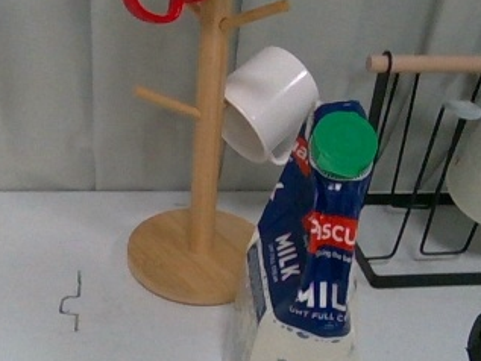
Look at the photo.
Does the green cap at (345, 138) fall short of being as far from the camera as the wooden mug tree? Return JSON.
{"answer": "yes"}
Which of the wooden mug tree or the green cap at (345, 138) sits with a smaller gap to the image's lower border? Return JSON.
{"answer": "the wooden mug tree"}
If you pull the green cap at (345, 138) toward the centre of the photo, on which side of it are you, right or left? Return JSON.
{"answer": "left"}
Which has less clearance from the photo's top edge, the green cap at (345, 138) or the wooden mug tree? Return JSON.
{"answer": "the green cap"}
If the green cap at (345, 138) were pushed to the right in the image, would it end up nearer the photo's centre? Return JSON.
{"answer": "no"}
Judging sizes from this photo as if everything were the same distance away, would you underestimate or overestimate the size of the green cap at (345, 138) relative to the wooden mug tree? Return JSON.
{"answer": "overestimate"}
